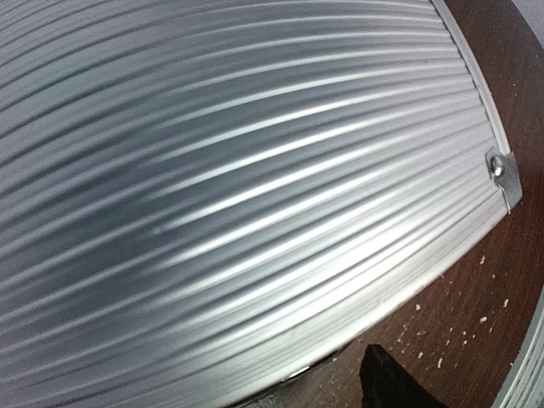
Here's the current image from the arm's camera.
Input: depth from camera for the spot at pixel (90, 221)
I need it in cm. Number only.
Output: 3.5
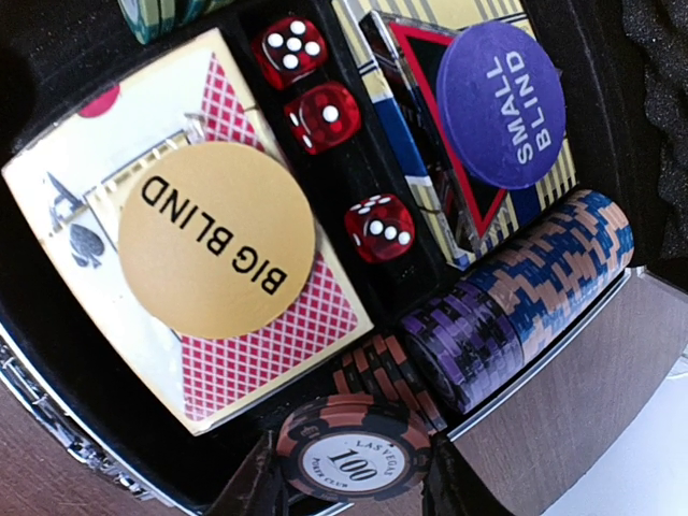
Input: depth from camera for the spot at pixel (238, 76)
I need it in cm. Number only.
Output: 7.5
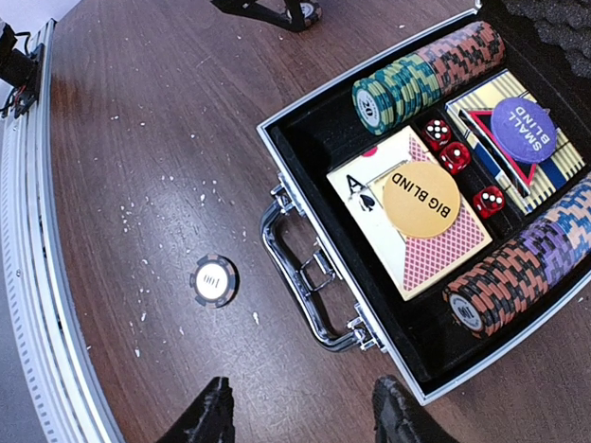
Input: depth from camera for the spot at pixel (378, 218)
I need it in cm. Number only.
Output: 18.5
